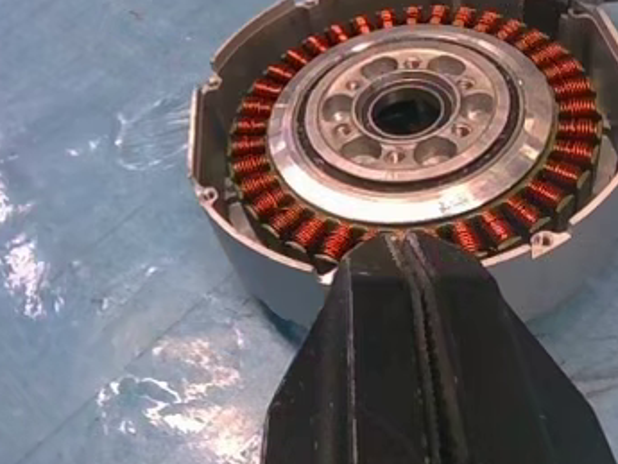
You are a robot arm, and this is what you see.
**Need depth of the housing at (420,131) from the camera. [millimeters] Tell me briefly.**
About 158 millimeters from the camera.

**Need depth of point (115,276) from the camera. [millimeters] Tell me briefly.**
About 175 millimeters from the camera.

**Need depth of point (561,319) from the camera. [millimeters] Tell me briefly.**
About 147 millimeters from the camera.

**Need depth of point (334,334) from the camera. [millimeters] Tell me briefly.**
About 77 millimeters from the camera.

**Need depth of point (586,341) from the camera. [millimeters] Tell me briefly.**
About 144 millimeters from the camera.

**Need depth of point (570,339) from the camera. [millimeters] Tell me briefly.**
About 145 millimeters from the camera.

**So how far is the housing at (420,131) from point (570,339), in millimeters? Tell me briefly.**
Roughly 54 millimeters in a straight line.

